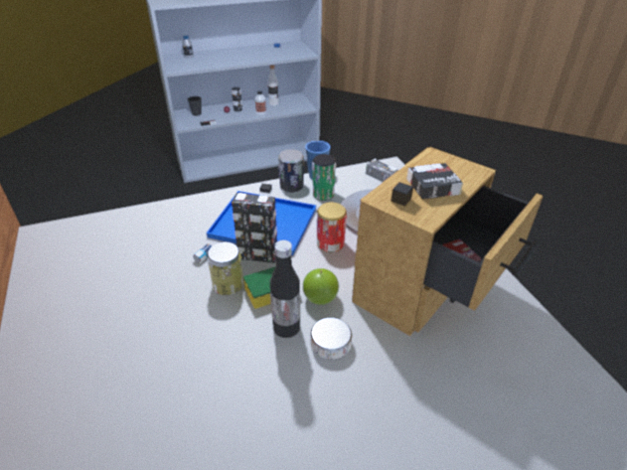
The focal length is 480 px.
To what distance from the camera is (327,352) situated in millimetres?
942

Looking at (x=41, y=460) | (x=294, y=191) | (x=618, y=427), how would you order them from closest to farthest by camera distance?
(x=41, y=460) < (x=618, y=427) < (x=294, y=191)

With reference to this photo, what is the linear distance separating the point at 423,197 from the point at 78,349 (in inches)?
29.90

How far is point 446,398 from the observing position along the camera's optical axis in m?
0.90

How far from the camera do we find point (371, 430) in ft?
2.77

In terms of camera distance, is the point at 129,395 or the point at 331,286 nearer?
the point at 129,395

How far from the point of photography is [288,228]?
1284 millimetres

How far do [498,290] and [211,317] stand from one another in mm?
663

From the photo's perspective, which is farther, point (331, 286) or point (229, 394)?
point (331, 286)

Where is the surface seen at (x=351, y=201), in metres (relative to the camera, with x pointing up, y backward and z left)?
(0.097, -1.368, -0.109)

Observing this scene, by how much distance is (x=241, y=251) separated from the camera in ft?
3.84

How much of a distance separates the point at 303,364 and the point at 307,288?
166 mm

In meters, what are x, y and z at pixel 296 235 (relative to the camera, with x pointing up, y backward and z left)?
(-0.003, -1.259, 0.045)

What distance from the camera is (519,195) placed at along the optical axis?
272.4cm

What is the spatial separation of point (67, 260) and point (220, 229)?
383 mm

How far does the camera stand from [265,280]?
1075 mm

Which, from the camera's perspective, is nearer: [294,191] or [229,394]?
[229,394]

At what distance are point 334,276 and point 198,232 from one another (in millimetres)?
430

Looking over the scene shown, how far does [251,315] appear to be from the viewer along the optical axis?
104.9 cm

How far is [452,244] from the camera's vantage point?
96.7 centimetres

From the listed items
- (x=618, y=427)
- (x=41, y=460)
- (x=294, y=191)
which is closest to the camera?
(x=41, y=460)

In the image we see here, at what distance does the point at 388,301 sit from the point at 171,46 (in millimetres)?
2190

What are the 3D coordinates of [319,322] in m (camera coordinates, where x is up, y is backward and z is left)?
(-0.182, -0.990, -0.012)
